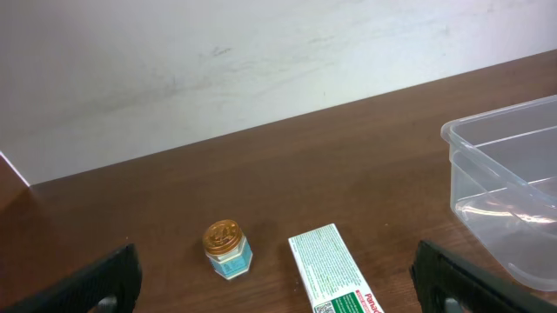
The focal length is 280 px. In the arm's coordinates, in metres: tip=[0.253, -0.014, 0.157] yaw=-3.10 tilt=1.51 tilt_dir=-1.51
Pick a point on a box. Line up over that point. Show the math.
Box: pixel (337, 288)
Spot straight below the gripper: below the picture
Offset right in the picture ≈ 0.017 m
Offset up in the picture ≈ 0.079 m
Picture right, in the arm's axes = (cos(yaw), sin(yaw)) = (cos(-3.10), sin(-3.10)) = (-0.999, -0.042)
Picture up, in the arm's axes = (-sin(yaw), cos(yaw)) = (0.042, -0.999)
Move = offset right × picture right + offset up × picture up = 0.017 × (-0.999, -0.042) + 0.079 × (0.042, -0.999) = (-0.014, -0.080) m
Goal = tip + move = (0.253, -0.014) + (-0.014, -0.080) = (0.239, -0.094) m
Distance to move = √((-0.014)² + (-0.080)²) = 0.081 m
Lined up already (within 0.02 m)? 0.081 ≥ 0.02, so no
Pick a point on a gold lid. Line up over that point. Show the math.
Gold lid: pixel (223, 233)
Spot straight below the gripper: below the picture
Offset right in the picture ≈ -0.085 m
Offset up in the picture ≈ 0.145 m
Picture right, in the arm's axes = (cos(yaw), sin(yaw)) = (cos(-3.10), sin(-3.10)) = (-0.999, -0.042)
Picture up, in the arm's axes = (-sin(yaw), cos(yaw)) = (0.042, -0.999)
Move = offset right × picture right + offset up × picture up = -0.085 × (-0.999, -0.042) + 0.145 × (0.042, -0.999) = (0.091, -0.141) m
Goal = tip + move = (0.253, -0.014) + (0.091, -0.141) = (0.344, -0.155) m
Distance to move = √(0.091² + (-0.141)²) = 0.168 m
Lined up already (within 0.02 m)? 0.168 ≥ 0.02, so no
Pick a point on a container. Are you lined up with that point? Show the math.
Container: pixel (501, 140)
Spot straight below the gripper: below the picture
Offset right in the picture ≈ 0.208 m
Offset up in the picture ≈ 0.189 m
Picture right, in the arm's axes = (cos(yaw), sin(yaw)) = (cos(-3.10), sin(-3.10)) = (-0.999, -0.042)
Picture up, in the arm's axes = (-sin(yaw), cos(yaw)) = (0.042, -0.999)
Move = offset right × picture right + offset up × picture up = 0.208 × (-0.999, -0.042) + 0.189 × (0.042, -0.999) = (-0.200, -0.198) m
Goal = tip + move = (0.253, -0.014) + (-0.200, -0.198) = (0.053, -0.212) m
Distance to move = √((-0.200)² + (-0.198)²) = 0.281 m
Lined up (within 0.02 m)? 0.281 ≥ 0.02, so no
